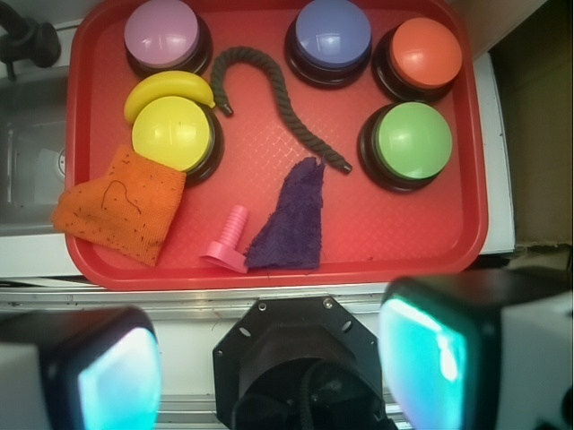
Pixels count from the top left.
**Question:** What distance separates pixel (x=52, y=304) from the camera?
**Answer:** 290 mm

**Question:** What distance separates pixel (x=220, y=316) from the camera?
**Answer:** 289 mm

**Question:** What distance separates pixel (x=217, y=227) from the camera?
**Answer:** 291 mm

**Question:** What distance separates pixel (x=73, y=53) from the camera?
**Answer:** 286 mm

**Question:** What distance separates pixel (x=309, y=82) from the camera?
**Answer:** 292 mm

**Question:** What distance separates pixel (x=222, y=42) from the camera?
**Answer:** 298 mm

